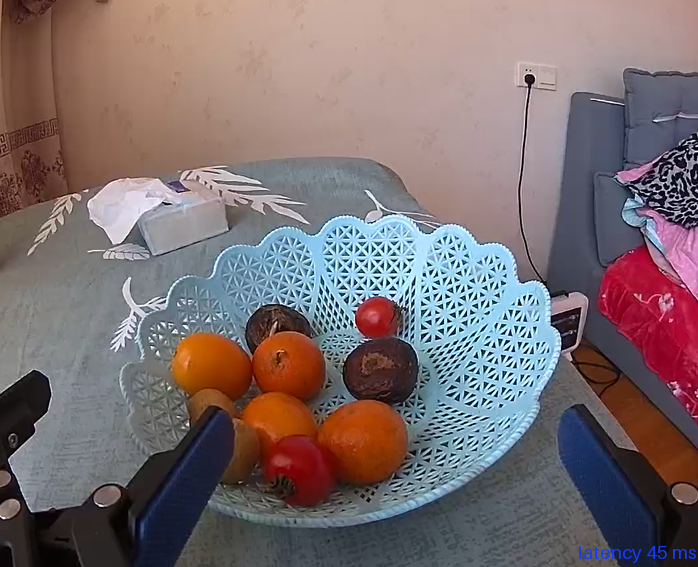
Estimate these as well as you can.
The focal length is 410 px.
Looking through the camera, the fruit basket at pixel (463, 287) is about 9.5 inches away.
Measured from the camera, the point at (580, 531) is 4.8 inches away.
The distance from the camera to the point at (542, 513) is 5.3 inches.
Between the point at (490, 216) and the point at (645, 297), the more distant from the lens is the point at (490, 216).
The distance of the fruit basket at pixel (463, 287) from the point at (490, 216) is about 49.1 inches.
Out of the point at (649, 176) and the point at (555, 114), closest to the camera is the point at (649, 176).
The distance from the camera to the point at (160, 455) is 3.2 inches.
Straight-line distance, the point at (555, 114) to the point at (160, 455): 60.5 inches.
